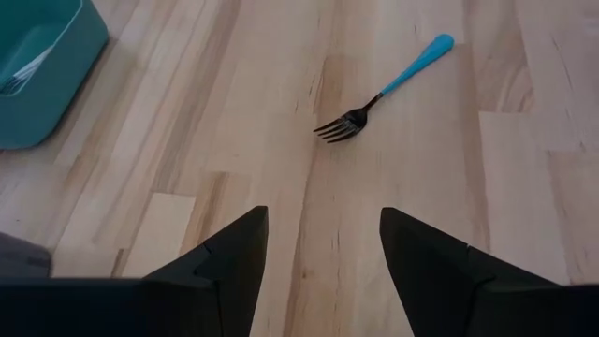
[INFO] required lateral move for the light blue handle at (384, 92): Right
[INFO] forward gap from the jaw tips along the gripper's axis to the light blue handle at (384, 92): 18.8 cm
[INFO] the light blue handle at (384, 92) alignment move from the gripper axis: 6.5 cm to the right and 2.9 cm up
